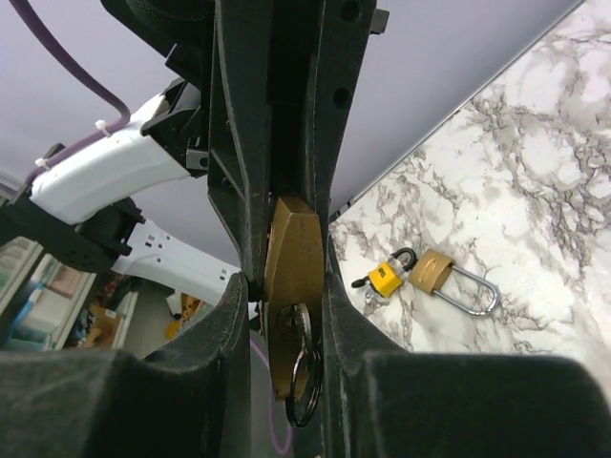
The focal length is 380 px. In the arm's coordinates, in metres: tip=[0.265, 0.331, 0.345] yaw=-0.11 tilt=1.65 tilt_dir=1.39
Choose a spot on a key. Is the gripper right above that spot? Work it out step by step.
Key: at (300, 322)
Going straight down, the gripper lands at: (292, 280)
Gap right in the picture ≈ 0.010 m
Gap up in the picture ≈ -0.027 m
Picture right, in the arm's axes = (cos(yaw), sin(yaw)) = (cos(-0.11), sin(-0.11)) = (0.994, -0.110)
Picture up, in the arm's axes = (-sin(yaw), cos(yaw)) = (0.110, 0.994)
Move = gap right × picture right + gap up × picture up = 0.010 × (0.994, -0.110) + (-0.027) × (0.110, 0.994) = (0.007, -0.028) m
Target = tip + move = (0.265, 0.331) + (0.007, -0.028) = (0.272, 0.303) m
Distance to move = √(0.007² + (-0.028)²) = 0.029 m
Lined up (within 0.02 m)? 0.029 ≥ 0.02, so no
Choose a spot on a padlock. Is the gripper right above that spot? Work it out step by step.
Padlock: at (294, 253)
Going straight down, the gripper lands at: (292, 280)
Gap right in the picture ≈ 0.022 m
Gap up in the picture ≈ -0.013 m (measured parallel to the ground, though from here the point appears above the landing spot)
Picture right, in the arm's axes = (cos(yaw), sin(yaw)) = (cos(-0.11), sin(-0.11)) = (0.994, -0.110)
Picture up, in the arm's axes = (-sin(yaw), cos(yaw)) = (0.110, 0.994)
Move = gap right × picture right + gap up × picture up = 0.022 × (0.994, -0.110) + (-0.013) × (0.110, 0.994) = (0.020, -0.015) m
Target = tip + move = (0.265, 0.331) + (0.020, -0.015) = (0.285, 0.316) m
Distance to move = √(0.020² + (-0.015)²) = 0.025 m
Lined up (within 0.02 m)? 0.025 ≥ 0.02, so no
